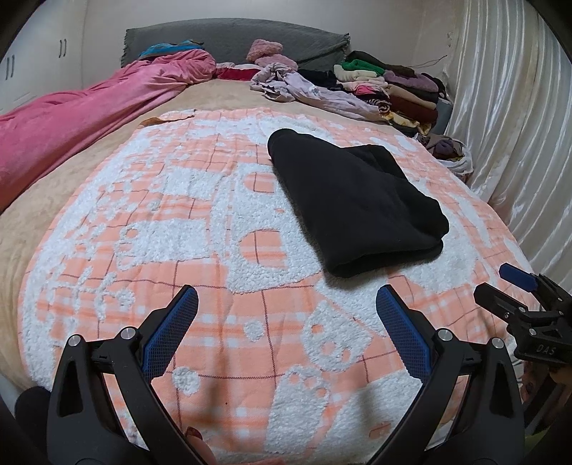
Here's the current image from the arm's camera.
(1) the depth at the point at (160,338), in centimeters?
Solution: It's 6.8 centimeters away.
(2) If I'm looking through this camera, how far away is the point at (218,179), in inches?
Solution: Its depth is about 11.9 inches.
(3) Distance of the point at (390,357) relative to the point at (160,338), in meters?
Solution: Straight line: 0.181 meters.
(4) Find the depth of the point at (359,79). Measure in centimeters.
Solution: 140.5 centimeters or so.
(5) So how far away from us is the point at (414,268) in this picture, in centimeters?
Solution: It's 23.1 centimeters away.
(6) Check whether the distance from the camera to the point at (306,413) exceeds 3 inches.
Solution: yes
